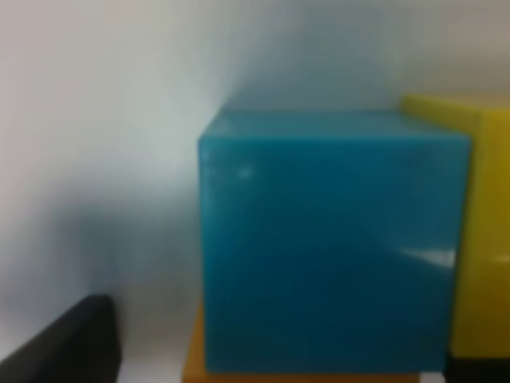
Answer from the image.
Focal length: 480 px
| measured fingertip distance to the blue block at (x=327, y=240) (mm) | 54 |
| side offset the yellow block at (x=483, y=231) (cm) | right 3 |
